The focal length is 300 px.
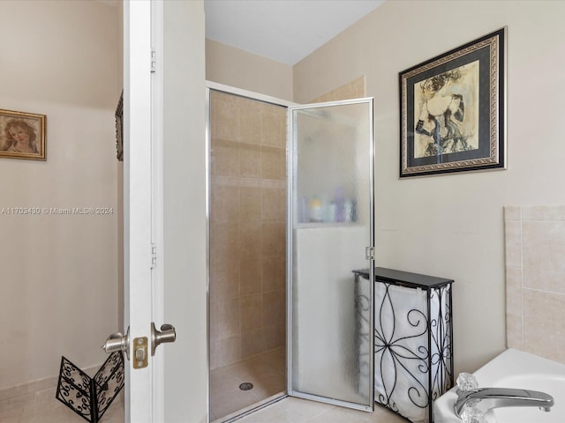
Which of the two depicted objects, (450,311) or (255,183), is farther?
(255,183)

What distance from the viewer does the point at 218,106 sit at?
2299 millimetres

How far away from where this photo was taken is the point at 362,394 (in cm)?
179

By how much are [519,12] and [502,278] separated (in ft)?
4.15

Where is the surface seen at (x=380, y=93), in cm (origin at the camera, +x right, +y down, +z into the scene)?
(66, -80, 205)

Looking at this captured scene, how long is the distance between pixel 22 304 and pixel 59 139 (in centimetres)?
109

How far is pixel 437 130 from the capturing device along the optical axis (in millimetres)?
1718

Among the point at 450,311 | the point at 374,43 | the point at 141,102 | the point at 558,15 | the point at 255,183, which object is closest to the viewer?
the point at 141,102

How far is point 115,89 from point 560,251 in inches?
110

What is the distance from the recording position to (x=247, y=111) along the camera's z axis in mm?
2492

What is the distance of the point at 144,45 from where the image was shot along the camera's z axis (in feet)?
2.29

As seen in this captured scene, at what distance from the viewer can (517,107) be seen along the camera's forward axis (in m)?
1.42

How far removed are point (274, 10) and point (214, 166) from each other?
1.18 meters

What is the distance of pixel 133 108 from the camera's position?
69 centimetres

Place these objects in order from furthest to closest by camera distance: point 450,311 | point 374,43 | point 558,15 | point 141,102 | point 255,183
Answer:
point 255,183 > point 374,43 > point 450,311 > point 558,15 > point 141,102

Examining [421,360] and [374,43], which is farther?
[374,43]

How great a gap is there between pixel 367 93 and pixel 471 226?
1137 millimetres

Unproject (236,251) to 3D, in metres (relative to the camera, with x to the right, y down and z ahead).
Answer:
(-0.38, 0.33, 2.49)

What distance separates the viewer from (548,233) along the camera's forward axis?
1.33 metres

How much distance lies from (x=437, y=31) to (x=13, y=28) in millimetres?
2589

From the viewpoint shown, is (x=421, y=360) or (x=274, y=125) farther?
(x=274, y=125)

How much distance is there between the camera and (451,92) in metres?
1.65

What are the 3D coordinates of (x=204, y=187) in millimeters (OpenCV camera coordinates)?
(-398, -124, 1537)
